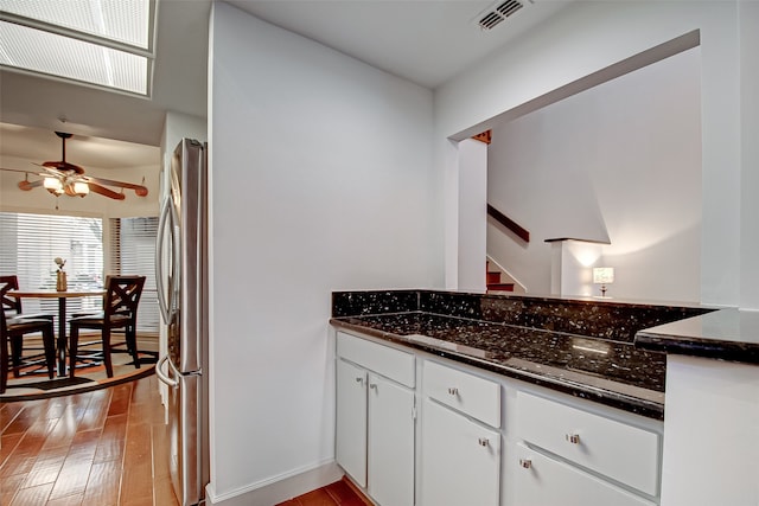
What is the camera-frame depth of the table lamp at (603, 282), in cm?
379.1
